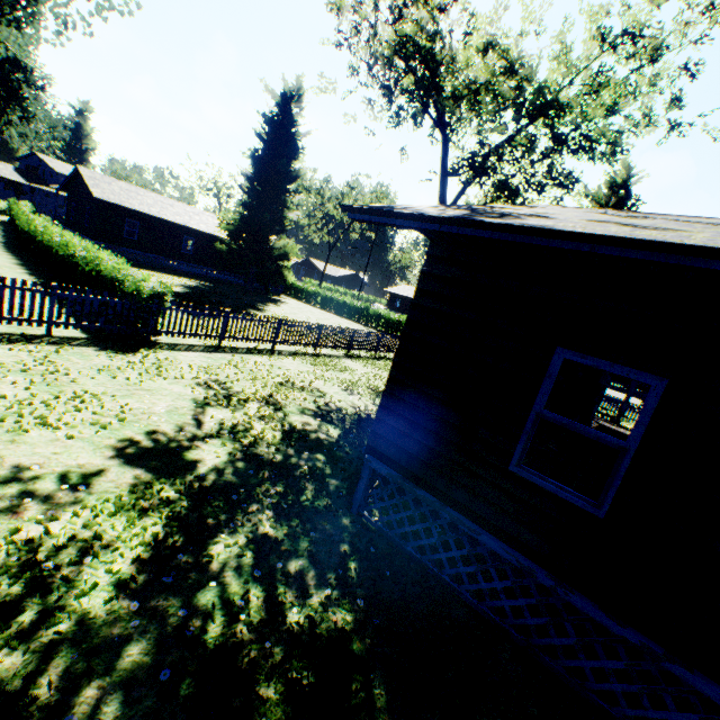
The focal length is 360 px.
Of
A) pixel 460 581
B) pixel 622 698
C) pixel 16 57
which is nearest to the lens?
pixel 622 698

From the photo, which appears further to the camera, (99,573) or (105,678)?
(99,573)

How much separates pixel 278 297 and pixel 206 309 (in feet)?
90.7

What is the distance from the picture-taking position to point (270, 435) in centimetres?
779

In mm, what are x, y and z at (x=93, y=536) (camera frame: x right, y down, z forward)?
(-3043, 2014, 4117)

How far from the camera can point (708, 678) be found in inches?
130

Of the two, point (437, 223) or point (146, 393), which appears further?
point (146, 393)

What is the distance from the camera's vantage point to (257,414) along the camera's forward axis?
8648 mm

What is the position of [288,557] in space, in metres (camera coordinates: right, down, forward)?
(-0.93, 2.57, 4.68)

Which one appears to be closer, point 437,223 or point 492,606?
point 437,223

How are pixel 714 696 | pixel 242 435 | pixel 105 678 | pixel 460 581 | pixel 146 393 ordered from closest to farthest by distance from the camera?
pixel 105 678, pixel 714 696, pixel 460 581, pixel 242 435, pixel 146 393

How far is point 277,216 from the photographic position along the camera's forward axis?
3656cm

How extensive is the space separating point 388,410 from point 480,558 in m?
2.84

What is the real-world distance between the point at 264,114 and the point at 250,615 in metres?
41.0

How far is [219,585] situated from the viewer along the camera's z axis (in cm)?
401

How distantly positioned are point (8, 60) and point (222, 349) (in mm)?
40526

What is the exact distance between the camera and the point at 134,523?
4.46m

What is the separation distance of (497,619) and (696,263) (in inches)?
177

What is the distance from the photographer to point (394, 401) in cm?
553

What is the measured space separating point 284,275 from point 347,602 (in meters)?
37.3

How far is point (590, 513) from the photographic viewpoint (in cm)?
391

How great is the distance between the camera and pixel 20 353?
8.19 m

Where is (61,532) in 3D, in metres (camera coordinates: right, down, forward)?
(-3.39, 1.96, 4.09)
